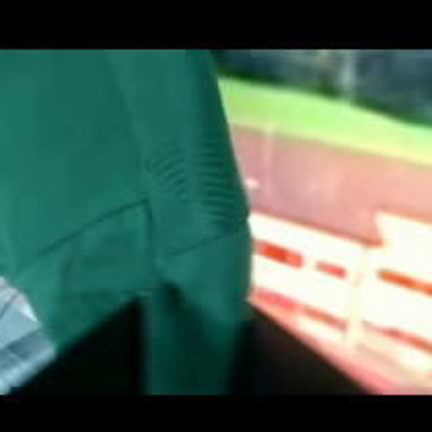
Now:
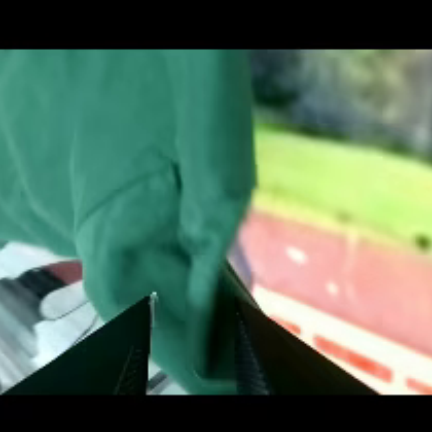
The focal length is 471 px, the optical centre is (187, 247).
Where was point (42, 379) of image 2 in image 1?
on the gripper
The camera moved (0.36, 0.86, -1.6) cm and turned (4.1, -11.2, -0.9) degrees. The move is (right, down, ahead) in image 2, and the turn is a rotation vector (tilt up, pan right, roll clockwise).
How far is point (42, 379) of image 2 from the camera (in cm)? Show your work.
In image 1: it moves with the camera, so can't triangulate
Depth ≈ 13.4 cm
